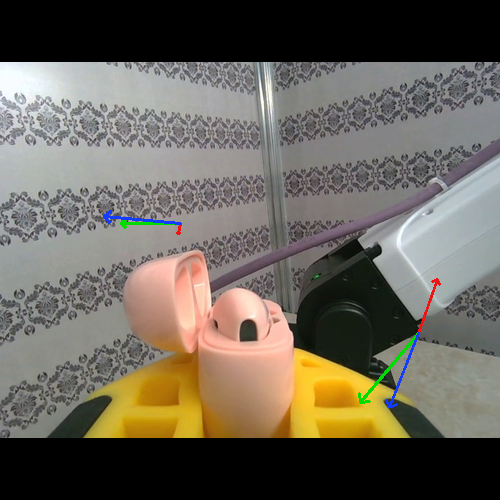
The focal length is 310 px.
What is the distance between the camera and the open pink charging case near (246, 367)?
About 5.7 cm
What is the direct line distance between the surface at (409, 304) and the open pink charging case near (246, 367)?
About 15.4 cm
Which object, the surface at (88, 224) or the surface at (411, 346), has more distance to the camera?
The surface at (411, 346)
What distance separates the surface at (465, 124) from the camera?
About 54.9 cm
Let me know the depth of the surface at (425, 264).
About 17.4 cm
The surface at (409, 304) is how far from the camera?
About 17.7 cm
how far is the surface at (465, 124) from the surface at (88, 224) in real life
About 68.4 cm
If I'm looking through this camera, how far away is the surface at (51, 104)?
About 45.5 cm
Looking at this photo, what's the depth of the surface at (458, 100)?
About 54.8 cm
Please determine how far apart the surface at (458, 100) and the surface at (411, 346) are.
About 46.6 cm
